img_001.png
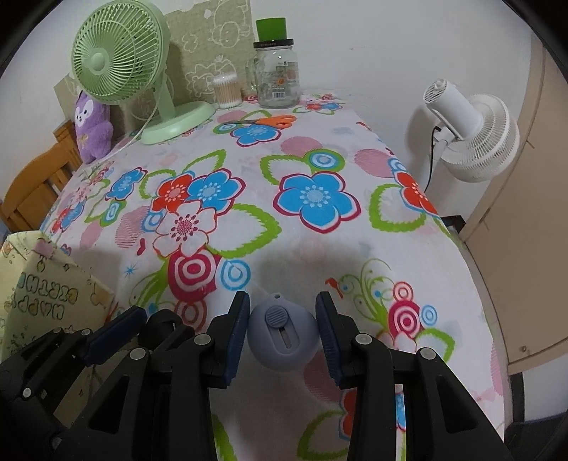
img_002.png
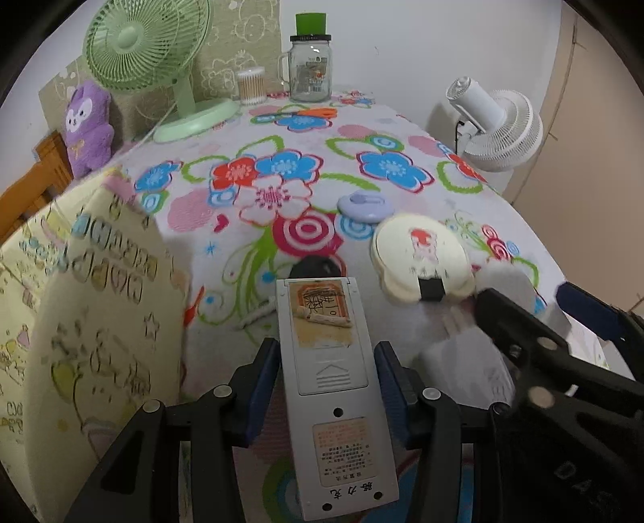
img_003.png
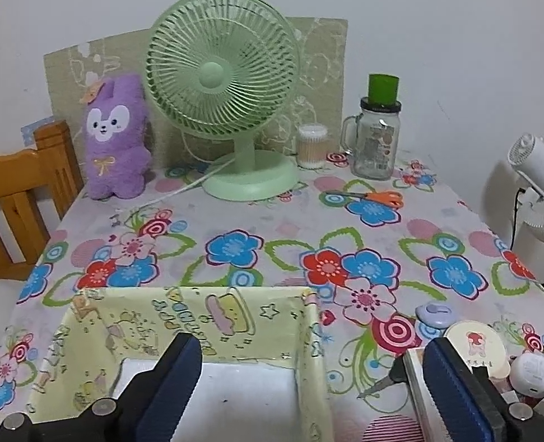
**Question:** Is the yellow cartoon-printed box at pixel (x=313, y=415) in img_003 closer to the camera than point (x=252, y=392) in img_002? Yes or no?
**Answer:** no

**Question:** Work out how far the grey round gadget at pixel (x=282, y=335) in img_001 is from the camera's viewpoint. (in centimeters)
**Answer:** 11.0 cm

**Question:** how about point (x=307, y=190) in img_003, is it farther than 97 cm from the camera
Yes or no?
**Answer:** no

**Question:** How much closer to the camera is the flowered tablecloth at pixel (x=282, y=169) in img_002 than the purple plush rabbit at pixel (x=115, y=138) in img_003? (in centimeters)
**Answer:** 31.5 cm

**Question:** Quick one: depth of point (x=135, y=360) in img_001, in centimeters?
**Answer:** 5.9 cm

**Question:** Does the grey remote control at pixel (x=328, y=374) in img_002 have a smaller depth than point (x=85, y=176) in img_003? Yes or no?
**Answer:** yes

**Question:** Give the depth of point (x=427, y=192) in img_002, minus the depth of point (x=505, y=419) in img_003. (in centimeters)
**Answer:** 15.7 cm

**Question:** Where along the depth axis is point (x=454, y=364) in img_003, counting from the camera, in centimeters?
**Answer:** 8.8 cm

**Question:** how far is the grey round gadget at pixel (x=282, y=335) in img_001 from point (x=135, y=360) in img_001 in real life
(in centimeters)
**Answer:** 7.5 cm

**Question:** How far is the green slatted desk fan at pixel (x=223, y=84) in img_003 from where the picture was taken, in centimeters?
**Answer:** 41.7 cm

